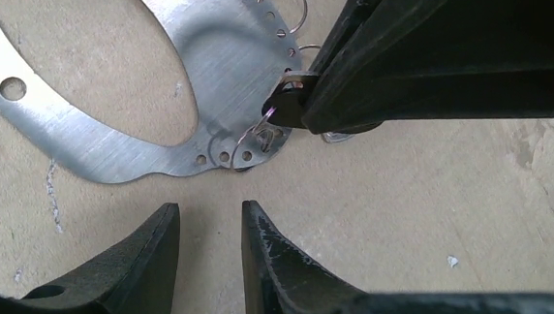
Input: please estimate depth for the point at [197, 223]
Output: Close to 16.2 centimeters.
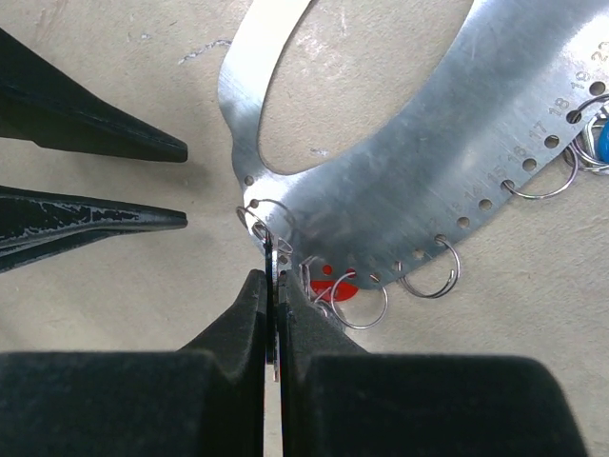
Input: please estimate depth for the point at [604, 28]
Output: Close to 13.6 centimeters.
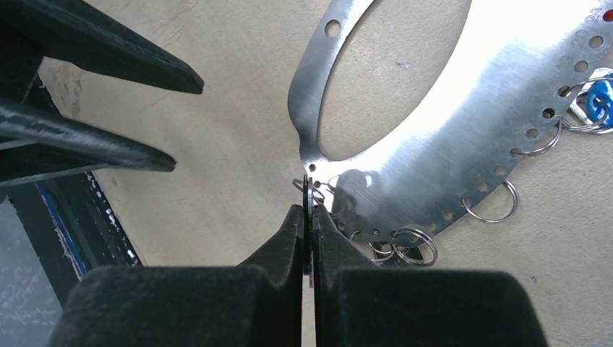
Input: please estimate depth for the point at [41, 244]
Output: Close to 28.7 centimeters.
